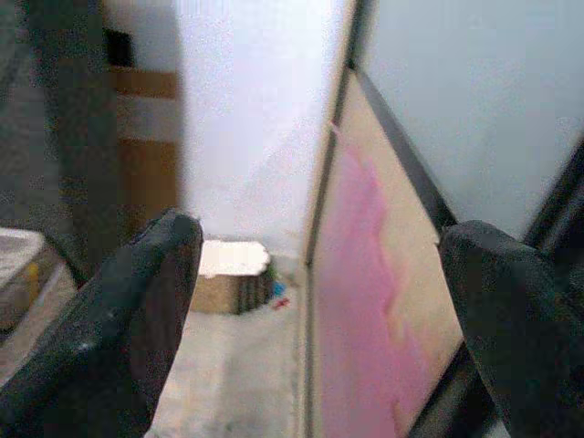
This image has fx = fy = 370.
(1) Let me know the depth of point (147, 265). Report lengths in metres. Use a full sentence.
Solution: The distance from the camera to point (147, 265) comes out to 0.068 m.
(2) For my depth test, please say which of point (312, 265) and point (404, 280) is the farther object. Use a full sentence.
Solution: Of point (312, 265) and point (404, 280), the more remote from the camera is point (312, 265).
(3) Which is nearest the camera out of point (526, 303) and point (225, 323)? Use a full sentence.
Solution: Checking point (526, 303) against point (225, 323), the one with less depth is point (526, 303).
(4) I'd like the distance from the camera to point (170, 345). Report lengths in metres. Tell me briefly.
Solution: Looking through the camera, point (170, 345) is about 0.077 m away.
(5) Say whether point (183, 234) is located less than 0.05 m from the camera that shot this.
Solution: Nope.
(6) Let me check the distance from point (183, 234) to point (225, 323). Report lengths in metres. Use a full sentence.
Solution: Taking depth into account, point (183, 234) and point (225, 323) are 1.029 m apart.
